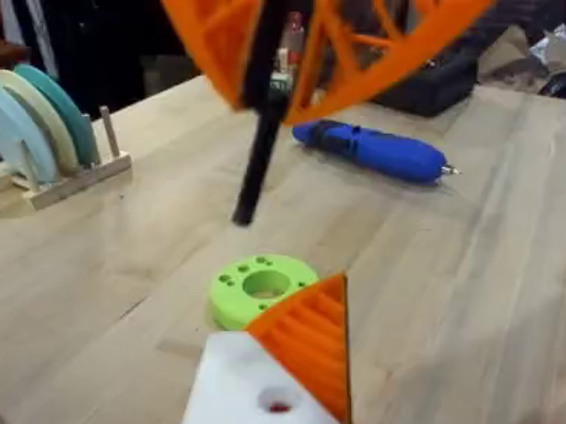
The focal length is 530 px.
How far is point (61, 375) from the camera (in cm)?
36.5
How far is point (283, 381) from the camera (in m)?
0.137
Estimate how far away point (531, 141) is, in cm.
73.6
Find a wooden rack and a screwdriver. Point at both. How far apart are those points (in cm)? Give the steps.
Wooden rack: at (81, 182), depth: about 57.3 cm
Screwdriver: at (366, 150), depth: about 62.2 cm
Gap across the image: about 31.3 cm
Depth gap = 62.2 - 57.3 = 4.9 cm
Total distance = sqrt(gap across the image^2 + depth gap^2) = sqrt(31.3^2 + 4.9^2) = 31.7 cm
